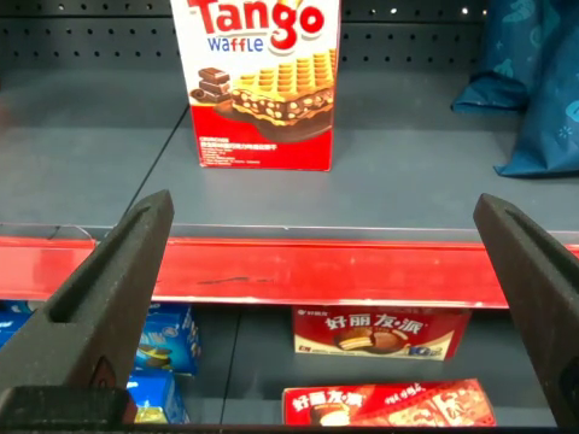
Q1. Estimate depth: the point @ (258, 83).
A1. 0.245 metres

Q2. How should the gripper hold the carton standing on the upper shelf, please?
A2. Gently by its sides, without crushing it

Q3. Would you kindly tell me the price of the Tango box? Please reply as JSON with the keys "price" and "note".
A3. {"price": null, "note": "The price can't be told from the photo."}

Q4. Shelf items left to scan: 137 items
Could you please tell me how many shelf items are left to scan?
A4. There are 137 items left to scan.

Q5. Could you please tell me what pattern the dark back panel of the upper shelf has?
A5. Rows of small holes

